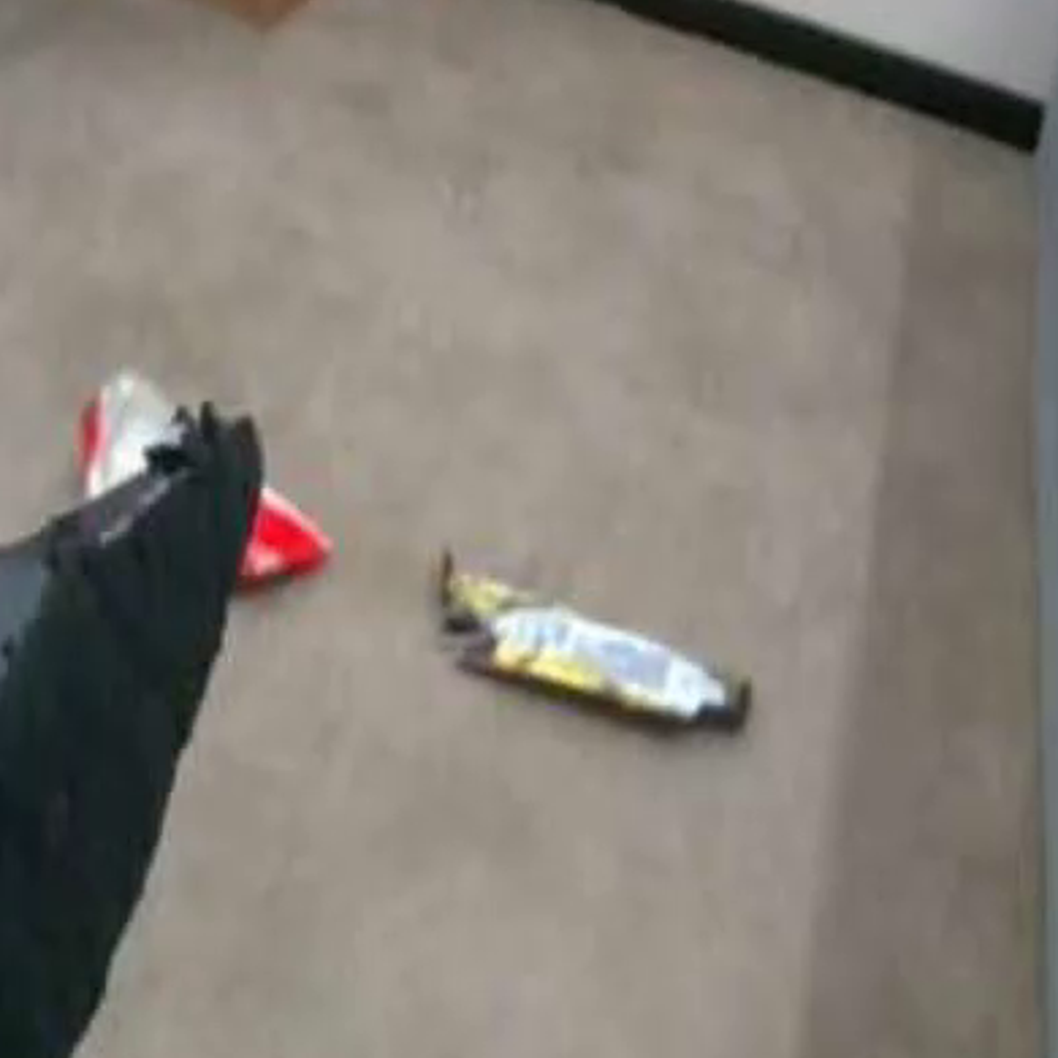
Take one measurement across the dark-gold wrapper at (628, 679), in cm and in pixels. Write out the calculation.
Real size ≈ 19.0 cm
Edge pixels: (443, 606), (741, 724)
Apparent size = √((741 - 443)² + (724 - 606)²) = 321 px
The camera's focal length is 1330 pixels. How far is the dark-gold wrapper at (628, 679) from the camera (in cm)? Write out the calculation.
Depth = focal length · real size / apparent size = 1330 · 19.0 / 321 = 78.7 cm
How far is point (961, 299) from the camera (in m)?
1.28
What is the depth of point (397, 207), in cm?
115.7
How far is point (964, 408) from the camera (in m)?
1.14
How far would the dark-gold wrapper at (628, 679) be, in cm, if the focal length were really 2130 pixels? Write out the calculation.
Depth = focal length · real size / apparent size = 2130 · 19.0 / 321 = 126.1 cm
